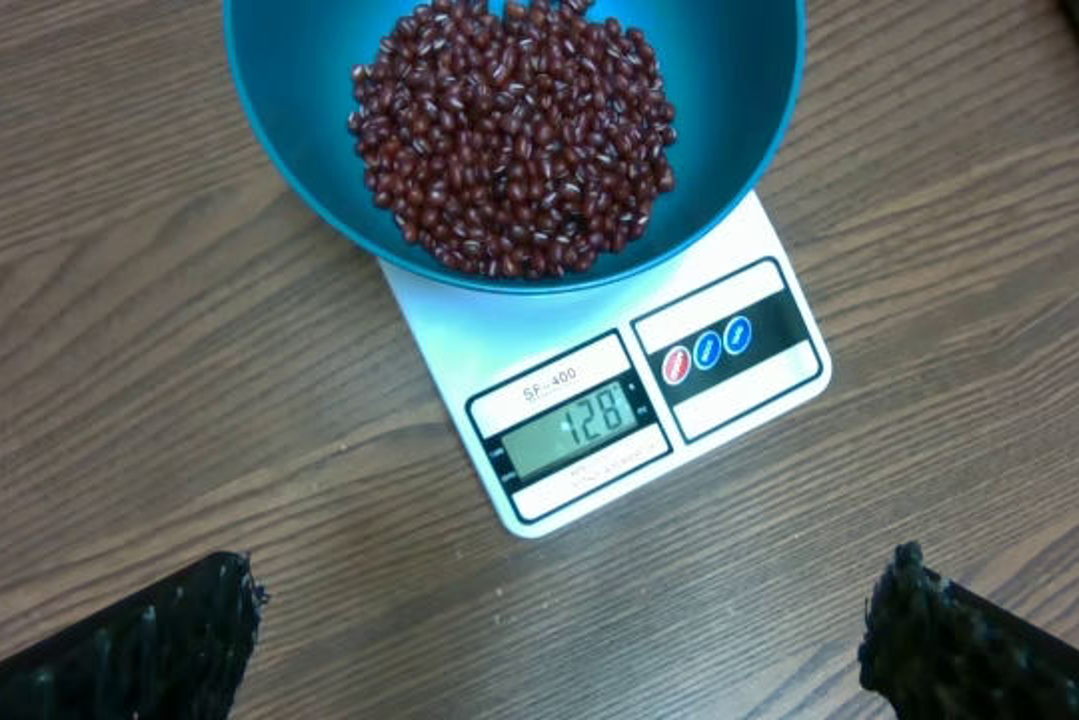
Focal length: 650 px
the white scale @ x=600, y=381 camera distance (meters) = 0.260
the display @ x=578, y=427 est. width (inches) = 0.8
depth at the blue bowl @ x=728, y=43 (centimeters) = 22.7
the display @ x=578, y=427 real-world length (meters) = 0.052
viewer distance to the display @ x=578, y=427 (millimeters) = 259
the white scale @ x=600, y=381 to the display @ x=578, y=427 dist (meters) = 0.020
